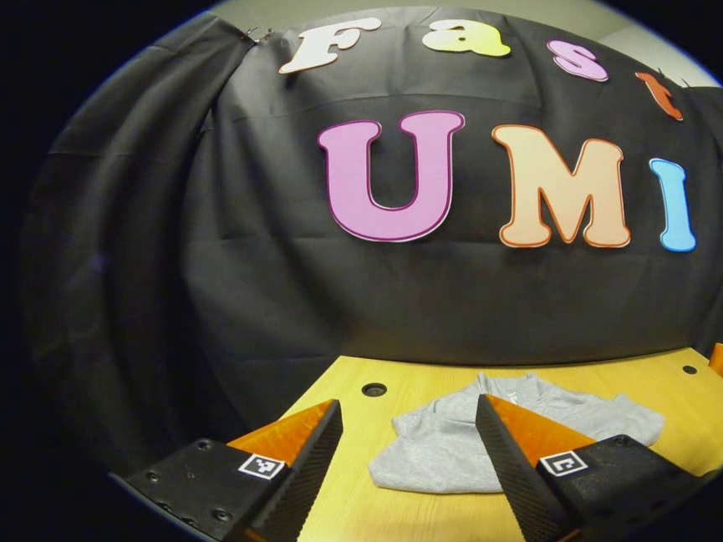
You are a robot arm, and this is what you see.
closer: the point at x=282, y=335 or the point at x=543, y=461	point at x=543, y=461
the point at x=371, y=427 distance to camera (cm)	38.4
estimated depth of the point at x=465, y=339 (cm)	52.9
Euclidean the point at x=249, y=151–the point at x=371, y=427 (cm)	72.1
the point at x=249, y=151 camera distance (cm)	56.4
